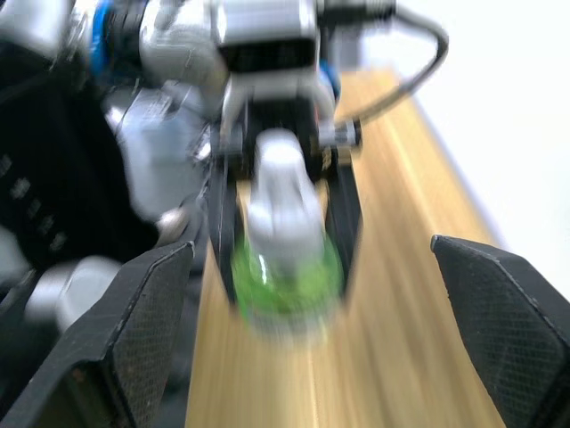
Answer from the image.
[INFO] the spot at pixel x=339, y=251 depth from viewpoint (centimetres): 13.9
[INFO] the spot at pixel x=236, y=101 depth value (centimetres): 16.6
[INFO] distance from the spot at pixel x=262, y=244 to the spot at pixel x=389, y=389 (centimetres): 21.0
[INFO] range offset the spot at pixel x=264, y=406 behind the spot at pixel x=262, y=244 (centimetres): 14.5
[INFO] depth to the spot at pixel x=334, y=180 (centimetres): 16.0
